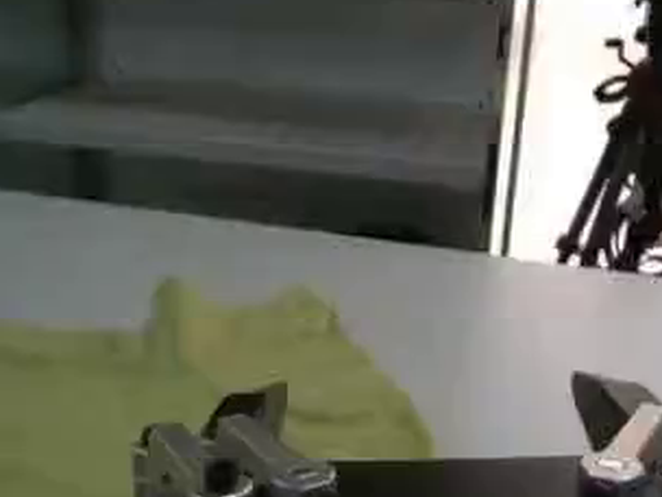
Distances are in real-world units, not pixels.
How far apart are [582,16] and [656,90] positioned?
1.067 ft

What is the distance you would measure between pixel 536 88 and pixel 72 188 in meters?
1.028

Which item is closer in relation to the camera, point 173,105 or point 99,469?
point 99,469

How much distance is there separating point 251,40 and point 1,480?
123.7 cm

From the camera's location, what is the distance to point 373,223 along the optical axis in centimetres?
150.8

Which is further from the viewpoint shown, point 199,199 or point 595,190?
point 199,199

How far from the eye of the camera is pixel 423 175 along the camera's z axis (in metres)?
1.099

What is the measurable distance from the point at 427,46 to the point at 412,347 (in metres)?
1.015

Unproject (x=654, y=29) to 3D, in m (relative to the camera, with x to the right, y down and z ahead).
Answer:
(0.498, -0.337, 1.056)

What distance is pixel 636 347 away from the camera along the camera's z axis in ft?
1.592

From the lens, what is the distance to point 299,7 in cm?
143.5

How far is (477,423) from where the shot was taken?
410 millimetres

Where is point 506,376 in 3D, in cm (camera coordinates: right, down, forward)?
(11.3, 8.2, 45.5)

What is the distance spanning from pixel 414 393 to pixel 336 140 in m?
0.796

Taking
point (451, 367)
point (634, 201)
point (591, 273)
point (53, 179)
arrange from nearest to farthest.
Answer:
point (451, 367), point (591, 273), point (634, 201), point (53, 179)

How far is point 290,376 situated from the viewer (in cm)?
45.7

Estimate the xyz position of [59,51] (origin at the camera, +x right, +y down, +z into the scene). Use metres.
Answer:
(-0.545, -0.400, 1.534)

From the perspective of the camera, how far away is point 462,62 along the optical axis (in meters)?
1.372

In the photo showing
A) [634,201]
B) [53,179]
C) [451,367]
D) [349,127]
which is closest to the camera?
[451,367]

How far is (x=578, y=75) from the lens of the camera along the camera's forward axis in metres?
1.339

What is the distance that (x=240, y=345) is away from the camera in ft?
1.611

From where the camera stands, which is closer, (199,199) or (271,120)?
(271,120)

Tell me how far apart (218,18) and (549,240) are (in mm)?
818
